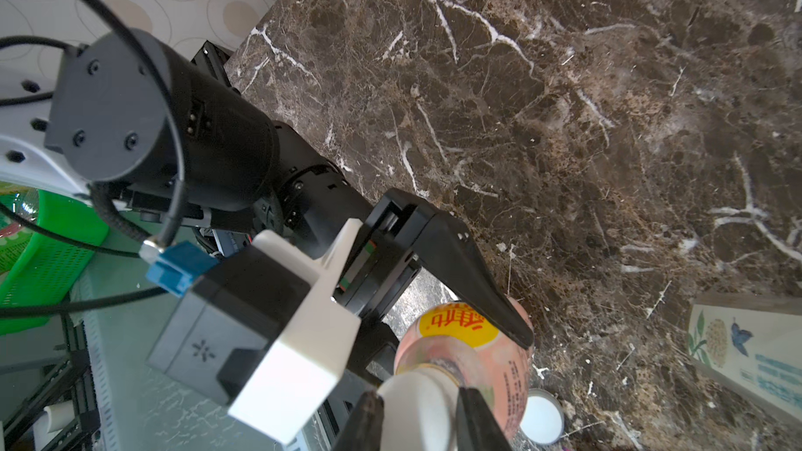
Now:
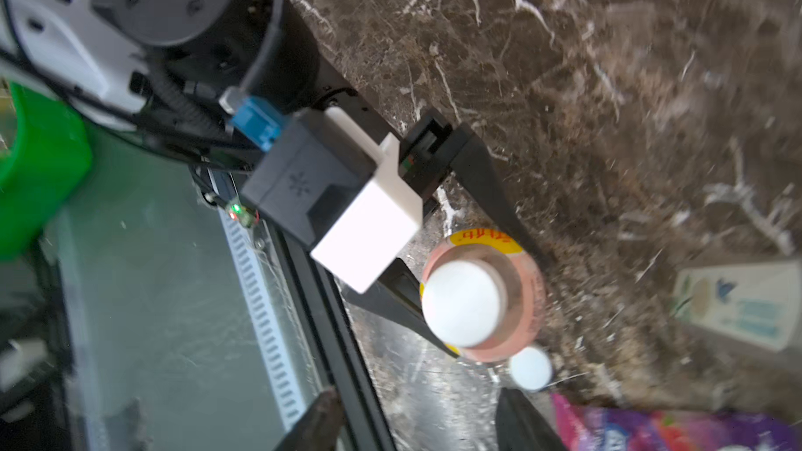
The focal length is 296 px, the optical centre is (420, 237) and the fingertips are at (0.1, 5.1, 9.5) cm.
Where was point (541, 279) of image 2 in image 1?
[526, 351]
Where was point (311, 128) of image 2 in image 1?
[208, 295]
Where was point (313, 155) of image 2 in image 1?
[212, 321]
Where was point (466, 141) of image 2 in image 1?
[427, 222]
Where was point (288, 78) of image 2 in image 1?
[249, 173]
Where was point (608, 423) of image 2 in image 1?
out of view
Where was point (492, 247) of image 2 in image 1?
[459, 340]
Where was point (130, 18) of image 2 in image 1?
[77, 156]
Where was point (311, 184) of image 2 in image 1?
[215, 350]
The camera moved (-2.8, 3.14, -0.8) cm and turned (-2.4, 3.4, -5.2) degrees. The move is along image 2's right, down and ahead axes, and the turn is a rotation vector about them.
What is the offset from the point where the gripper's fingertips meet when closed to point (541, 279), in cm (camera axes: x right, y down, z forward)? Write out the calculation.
Match in image 1: (526, 351)
Lens distortion: small
With the camera's turn undone = (526, 351) rotated by (2.4, -3.4, 5.2) degrees = (495, 343)
Disparity in y = 343 - 279 = 64 px
Pixels from centre = 343 - 237 = 106 px
Depth = (focal length × move down - pixels from centre × move ahead) / disparity = (296 × 3.14 - 106 × (-0.8)) / 64 = (929.44 - (-84.8)) / 64 = 1014.24 / 64 = 15.8 cm
Right of the camera ≈ 6.4 cm
Down from the camera ≈ 2.1 cm
From the fingertips = (right, down, depth) - fingertips = (6.4, 2.1, 15.8) - (0.1, 5.1, 9.5) = (6.3, -3.0, 6.3) cm
Between the fingers? no
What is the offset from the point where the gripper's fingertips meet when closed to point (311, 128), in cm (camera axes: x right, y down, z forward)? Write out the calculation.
Match in image 1: (208, 295)
Lens distortion: small, but non-square pixels can throw off triangulation
Estimated depth ≈ 7.9 cm
Right of the camera ≈ -2.9 cm
Down from the camera ≈ -2.7 cm
From the fingertips = (right, down, depth) - fingertips = (-2.9, -2.7, 7.9) - (0.1, 5.1, 9.5) = (-3.0, -7.8, -1.6) cm
Between the fingers? no
